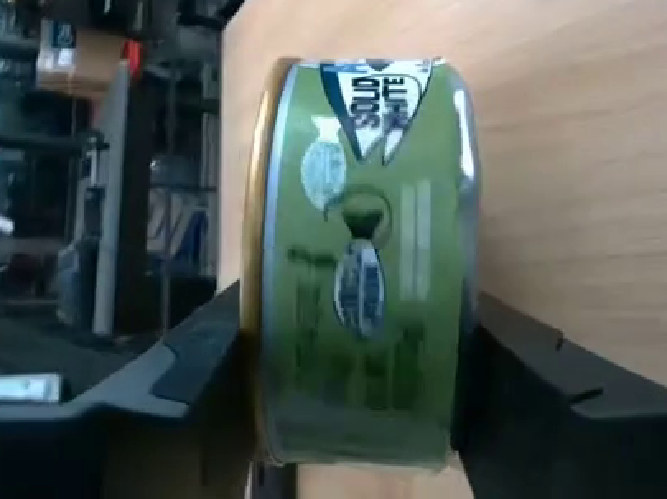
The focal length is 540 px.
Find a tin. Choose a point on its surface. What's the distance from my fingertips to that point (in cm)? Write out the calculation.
Where the fingertips would meet: pixel (353, 293), depth ≈ 10.9 cm
Tin: pixel (364, 269), depth ≈ 7.6 cm
Ahead = object depth - fingertip depth = 7.6 - 10.9 = -3.3 cm
Right of the fingertips ≈ -0.2 cm
Down from the fingertips ≈ -0.9 cm
Total distance = sqrt(ahead^2 + right^2 + down^2) = sqrt((-3.3)^2 + (-0.2)^2 + (-0.9)^2) = 3.4 cm
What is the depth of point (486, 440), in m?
0.078
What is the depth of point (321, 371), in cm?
8.0
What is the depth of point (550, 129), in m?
0.125
